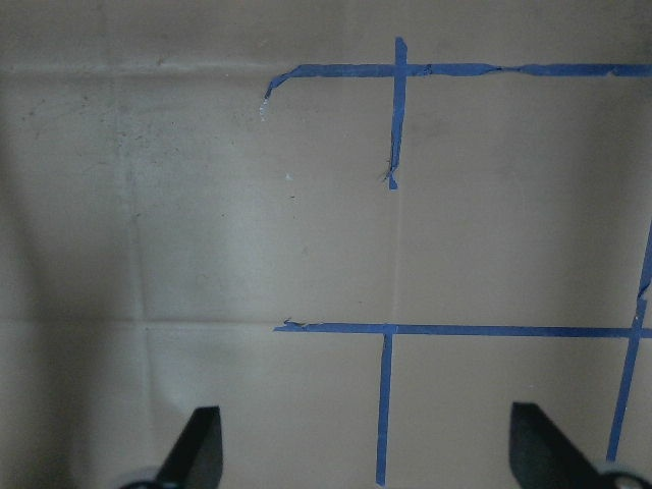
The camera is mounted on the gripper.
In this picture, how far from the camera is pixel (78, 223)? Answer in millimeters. 453 mm or so.
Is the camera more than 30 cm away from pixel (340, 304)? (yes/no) yes
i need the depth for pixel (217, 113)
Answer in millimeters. Approximately 421 mm.
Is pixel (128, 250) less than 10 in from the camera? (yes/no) no
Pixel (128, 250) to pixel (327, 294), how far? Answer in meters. Close to 0.197 m.
